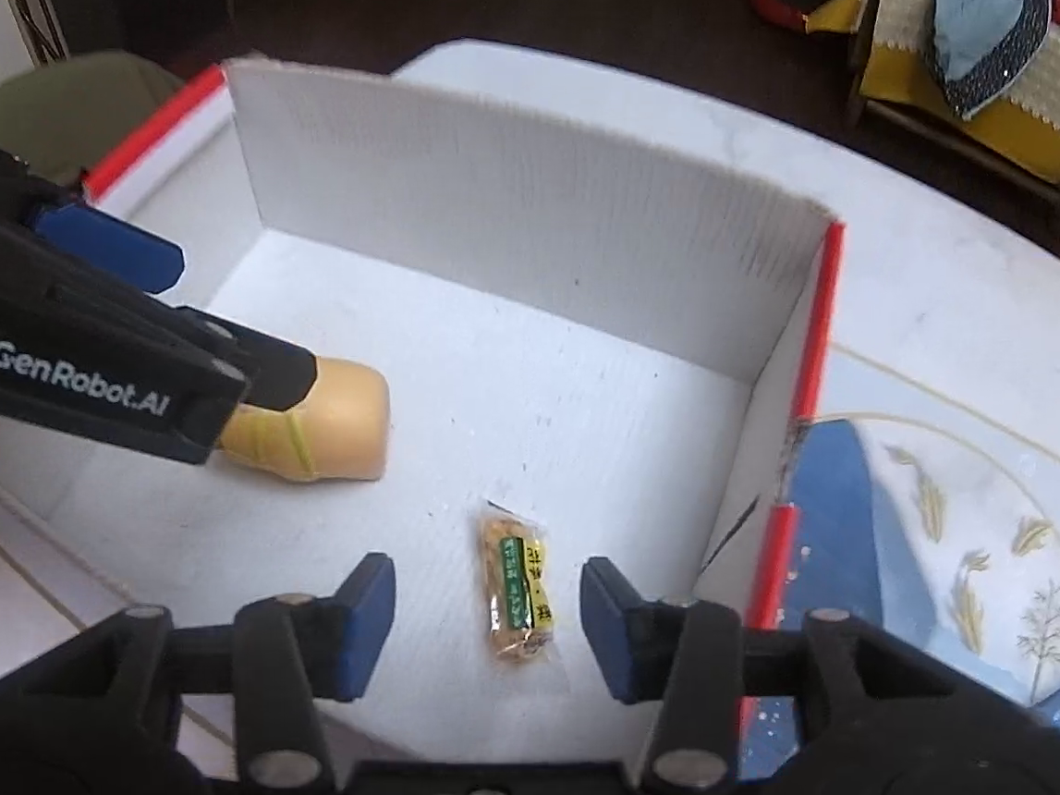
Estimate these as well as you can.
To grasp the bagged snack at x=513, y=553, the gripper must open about 0.8 inches.
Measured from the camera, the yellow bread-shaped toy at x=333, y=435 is 9.9 inches away.
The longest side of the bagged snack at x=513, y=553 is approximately 2.2 inches.
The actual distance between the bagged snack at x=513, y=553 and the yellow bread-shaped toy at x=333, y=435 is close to 3.1 inches.
